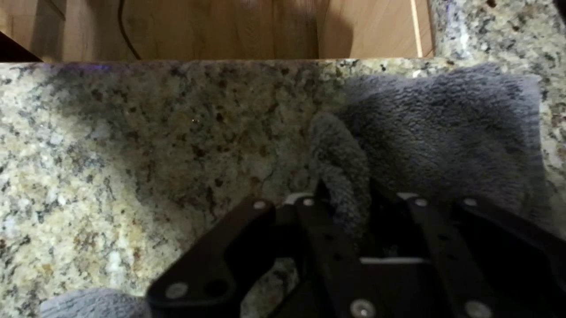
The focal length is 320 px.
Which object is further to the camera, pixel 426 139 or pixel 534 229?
pixel 426 139

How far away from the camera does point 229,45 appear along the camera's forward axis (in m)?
1.127

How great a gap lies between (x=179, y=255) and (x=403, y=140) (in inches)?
5.79

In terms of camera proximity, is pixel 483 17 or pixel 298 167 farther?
pixel 483 17

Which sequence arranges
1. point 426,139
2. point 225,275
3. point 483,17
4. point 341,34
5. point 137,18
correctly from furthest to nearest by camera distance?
point 137,18
point 341,34
point 483,17
point 426,139
point 225,275

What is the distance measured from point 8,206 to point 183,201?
0.105 metres

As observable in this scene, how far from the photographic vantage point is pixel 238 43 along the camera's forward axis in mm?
1130

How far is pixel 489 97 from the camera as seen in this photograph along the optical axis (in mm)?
188

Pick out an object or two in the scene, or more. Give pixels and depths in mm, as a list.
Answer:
- towel (455,136): 184 mm
- counter (80,190): 201 mm

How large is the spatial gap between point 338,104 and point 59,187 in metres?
0.184

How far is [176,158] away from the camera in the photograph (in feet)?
0.680

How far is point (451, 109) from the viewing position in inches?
7.26

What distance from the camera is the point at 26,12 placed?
111.8cm

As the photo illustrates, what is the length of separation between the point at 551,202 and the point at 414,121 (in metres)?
0.112

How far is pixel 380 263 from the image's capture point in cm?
9.7

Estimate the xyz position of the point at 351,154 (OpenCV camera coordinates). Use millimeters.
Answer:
(31, -2, 149)

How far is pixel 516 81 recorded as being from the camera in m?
0.192

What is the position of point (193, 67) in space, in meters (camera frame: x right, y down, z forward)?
(-0.062, -0.062, 0.220)
